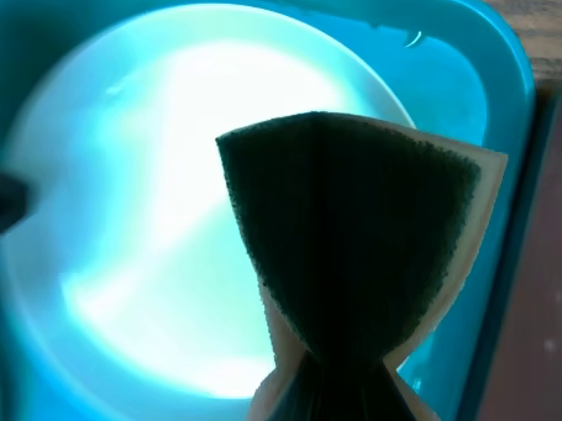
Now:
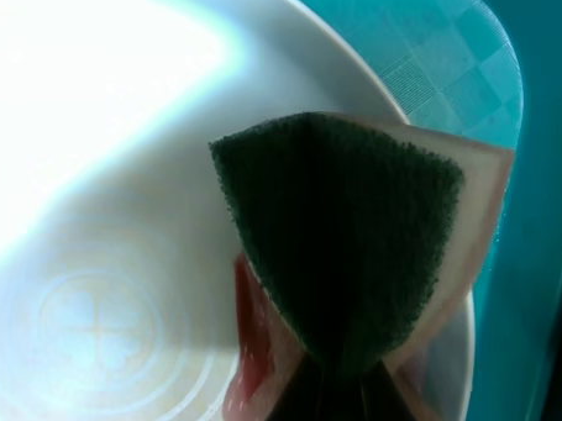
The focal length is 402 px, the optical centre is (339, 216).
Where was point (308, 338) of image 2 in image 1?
on the gripper
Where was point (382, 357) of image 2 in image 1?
on the gripper
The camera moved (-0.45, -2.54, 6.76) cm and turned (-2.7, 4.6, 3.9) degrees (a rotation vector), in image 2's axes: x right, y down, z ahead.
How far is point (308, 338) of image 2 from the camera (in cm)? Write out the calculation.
Match in image 1: it moves with the camera, so can't triangulate
Depth: about 8.1 cm
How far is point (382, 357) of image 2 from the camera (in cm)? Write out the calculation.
Match in image 1: it moves with the camera, so can't triangulate
Depth: about 8.0 cm
